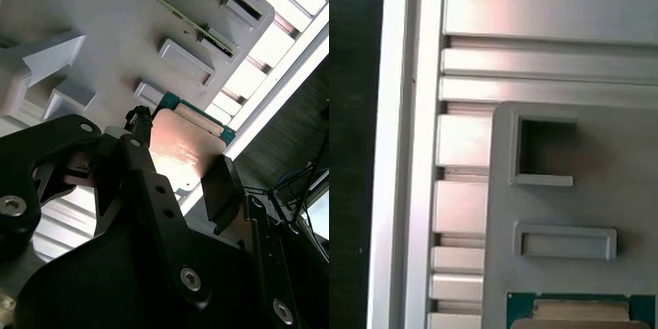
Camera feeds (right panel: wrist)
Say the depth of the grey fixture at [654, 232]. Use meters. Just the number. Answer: 0.294
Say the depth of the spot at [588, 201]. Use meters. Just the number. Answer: 0.298
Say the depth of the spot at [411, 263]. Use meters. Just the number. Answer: 0.316
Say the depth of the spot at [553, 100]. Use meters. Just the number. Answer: 0.308
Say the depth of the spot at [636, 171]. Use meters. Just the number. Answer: 0.296
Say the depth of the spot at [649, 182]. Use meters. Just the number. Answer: 0.295
